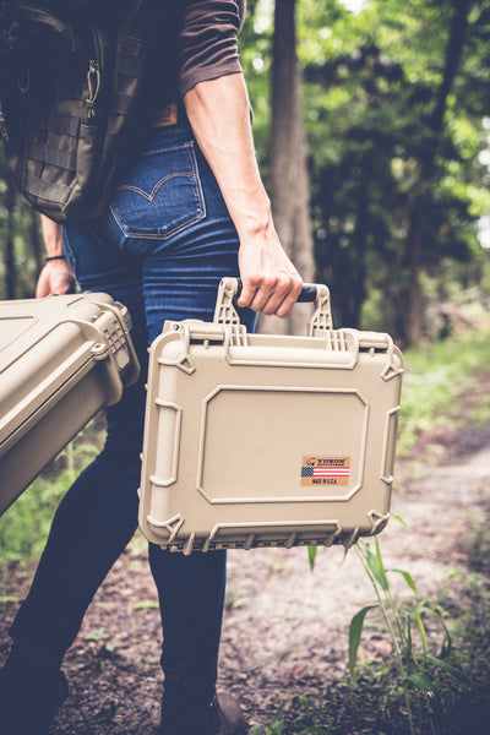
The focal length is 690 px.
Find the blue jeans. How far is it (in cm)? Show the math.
Position in the image: (99, 505)
Edges: (59, 663), (173, 126)
Apparent size = sqrt((173 - 59)^2 + (663 - 126)^2) = 549 px
Actual size: about 90.3 cm
Distance from the camera = focal length * actual size / apparent size = 690 * 90.3 / 549 = 113.5 cm
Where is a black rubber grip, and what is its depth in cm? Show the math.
Position in the image: (301, 297)
Edges: (238, 288), (315, 293)
Apparent size = sqrt((315 - 238)^2 + (293 - 288)^2) = 77 px
Actual size: about 12.2 cm
Distance from the camera = focal length * actual size / apparent size = 690 * 12.2 / 77 = 109.3 cm
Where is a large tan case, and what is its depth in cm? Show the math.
Position in the image: (267, 433)
Edges: (142, 467), (397, 398)
Apparent size = sqrt((397 - 142)^2 + (467 - 398)^2) = 264 px
Actual size: about 39.0 cm
Distance from the camera = focal length * actual size / apparent size = 690 * 39.0 / 264 = 101.9 cm
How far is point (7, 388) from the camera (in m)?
0.914
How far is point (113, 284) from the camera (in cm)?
120.2
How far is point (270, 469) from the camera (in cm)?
101.9
